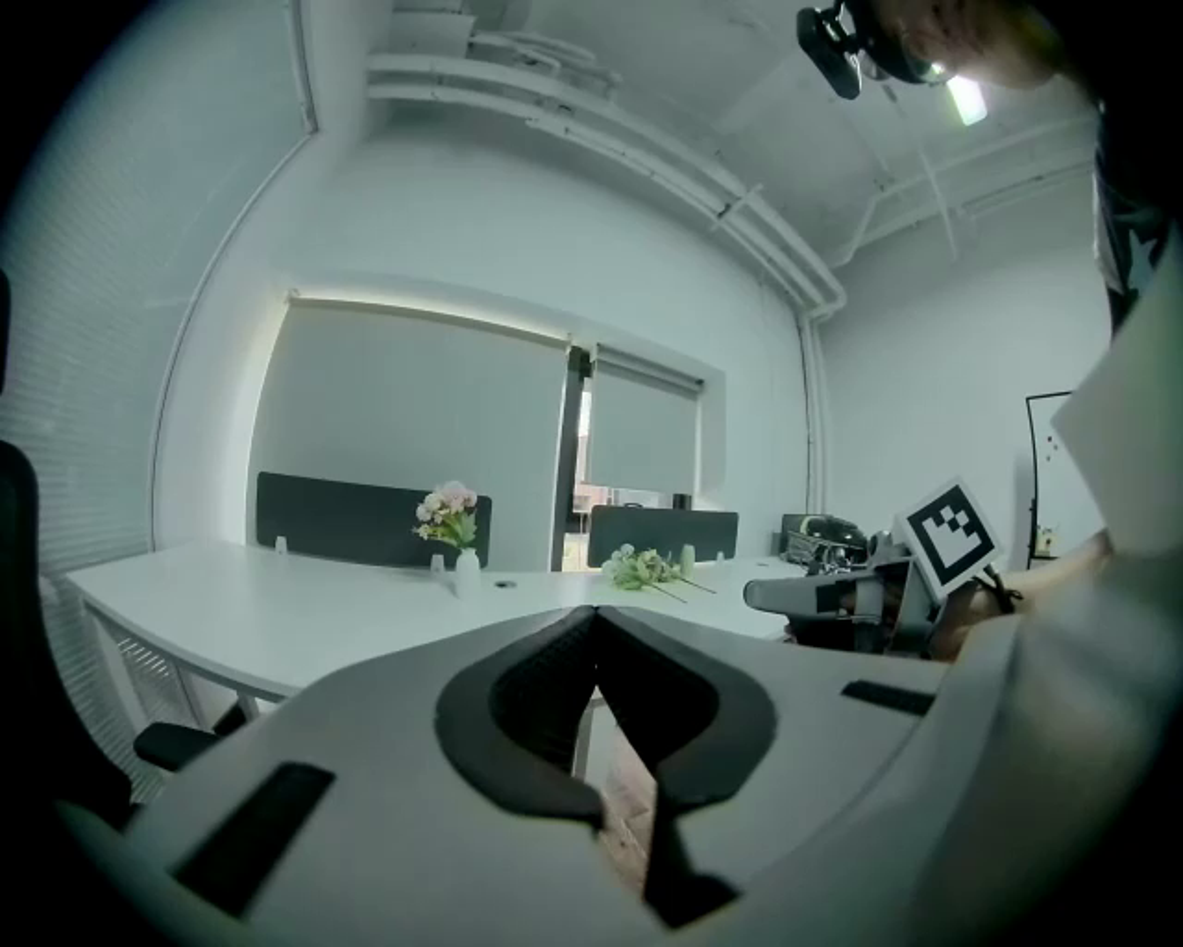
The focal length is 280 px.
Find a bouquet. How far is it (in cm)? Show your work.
Pixel: (446, 515)
Opposite edges: (419, 505), (475, 520)
Apparent size = sqrt((475 - 419)**2 + (520 - 505)**2) = 58 px
Real size ~ 13.8 cm
Distance from the camera = focal length * real size / apparent size = 280 * 13.8 / 58 = 66.6 cm
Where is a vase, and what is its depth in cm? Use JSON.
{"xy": [466, 583], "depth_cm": 63.0}
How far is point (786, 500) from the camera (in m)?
1.609
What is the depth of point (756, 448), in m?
1.470
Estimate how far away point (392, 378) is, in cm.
87.9
